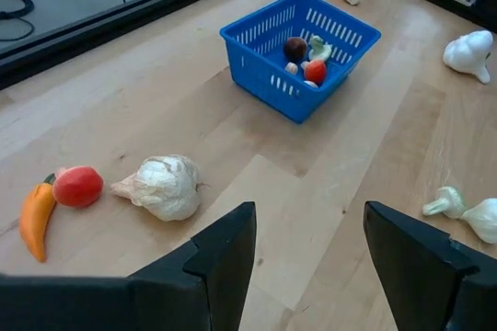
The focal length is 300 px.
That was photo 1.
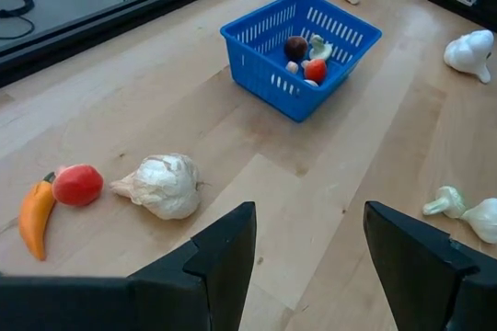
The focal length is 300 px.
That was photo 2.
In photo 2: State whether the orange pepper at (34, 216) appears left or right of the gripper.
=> left
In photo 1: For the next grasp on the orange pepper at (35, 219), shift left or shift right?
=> left
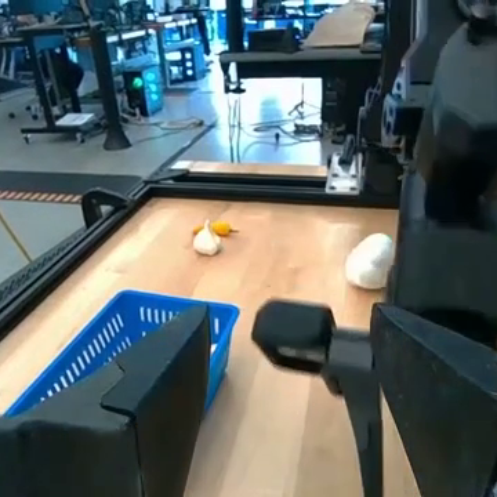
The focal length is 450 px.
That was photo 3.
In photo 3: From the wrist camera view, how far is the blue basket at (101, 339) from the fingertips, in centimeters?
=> 29.3
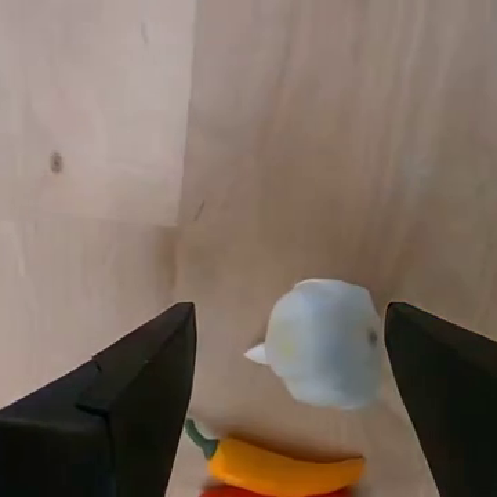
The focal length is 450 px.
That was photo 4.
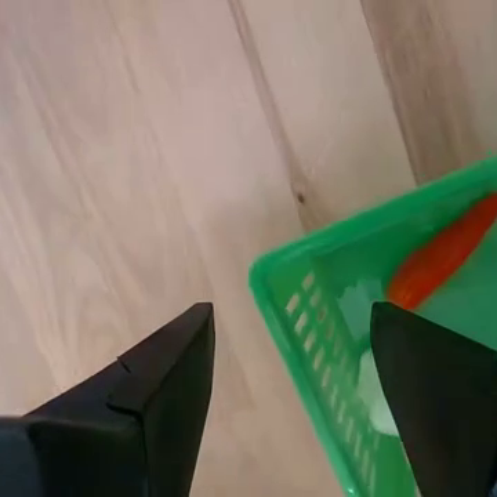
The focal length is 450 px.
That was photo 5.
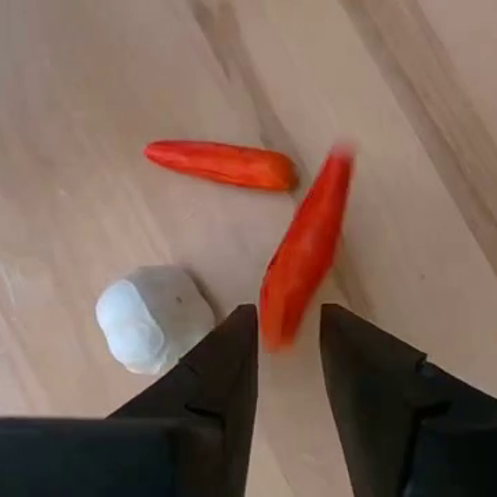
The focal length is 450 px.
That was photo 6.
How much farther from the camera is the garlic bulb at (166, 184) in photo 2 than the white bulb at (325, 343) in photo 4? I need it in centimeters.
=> 7.7
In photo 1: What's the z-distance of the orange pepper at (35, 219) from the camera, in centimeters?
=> 18.7
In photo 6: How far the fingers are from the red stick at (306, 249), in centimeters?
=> 4.1
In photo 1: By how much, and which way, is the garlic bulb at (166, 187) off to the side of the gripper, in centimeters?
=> left by 8.4
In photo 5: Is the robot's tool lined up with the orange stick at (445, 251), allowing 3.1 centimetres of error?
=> no
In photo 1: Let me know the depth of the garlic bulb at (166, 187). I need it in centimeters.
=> 18.7
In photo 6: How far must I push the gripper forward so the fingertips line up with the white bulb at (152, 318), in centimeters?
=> 2.2
